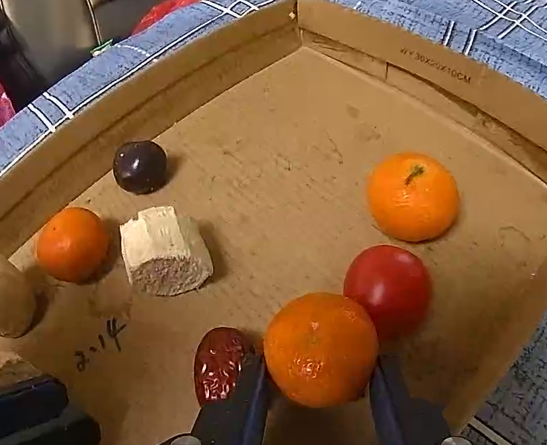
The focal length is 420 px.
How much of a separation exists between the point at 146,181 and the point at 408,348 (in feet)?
0.450

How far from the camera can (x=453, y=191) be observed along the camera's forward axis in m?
0.147

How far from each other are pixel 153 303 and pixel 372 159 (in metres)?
0.117

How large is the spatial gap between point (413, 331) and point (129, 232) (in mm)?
111

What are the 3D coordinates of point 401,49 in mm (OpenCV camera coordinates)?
(65, -93, 200)

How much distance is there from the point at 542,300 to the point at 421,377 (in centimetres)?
5.0

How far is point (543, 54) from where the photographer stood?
0.763 ft

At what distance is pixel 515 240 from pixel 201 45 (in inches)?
7.48

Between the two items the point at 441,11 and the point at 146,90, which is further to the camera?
the point at 441,11

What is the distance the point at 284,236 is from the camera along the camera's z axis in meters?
0.173

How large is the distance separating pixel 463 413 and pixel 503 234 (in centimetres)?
9.2

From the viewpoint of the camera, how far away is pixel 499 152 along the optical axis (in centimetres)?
18.4

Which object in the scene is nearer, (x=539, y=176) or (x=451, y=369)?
(x=451, y=369)

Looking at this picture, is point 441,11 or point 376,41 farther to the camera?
point 441,11

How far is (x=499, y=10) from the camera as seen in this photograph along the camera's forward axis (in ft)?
0.887

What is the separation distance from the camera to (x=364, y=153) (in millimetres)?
194

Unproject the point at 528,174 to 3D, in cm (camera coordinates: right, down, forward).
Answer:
(12.2, -2.6, 17.4)

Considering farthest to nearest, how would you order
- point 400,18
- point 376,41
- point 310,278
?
point 400,18, point 376,41, point 310,278

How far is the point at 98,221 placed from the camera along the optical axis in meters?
0.172

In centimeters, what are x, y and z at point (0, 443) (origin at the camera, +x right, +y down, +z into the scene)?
(-8.5, 6.3, 9.3)

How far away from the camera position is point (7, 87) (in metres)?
0.820

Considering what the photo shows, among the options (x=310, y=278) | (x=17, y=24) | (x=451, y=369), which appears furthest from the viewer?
(x=17, y=24)

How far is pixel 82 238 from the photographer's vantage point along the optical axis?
6.39 inches
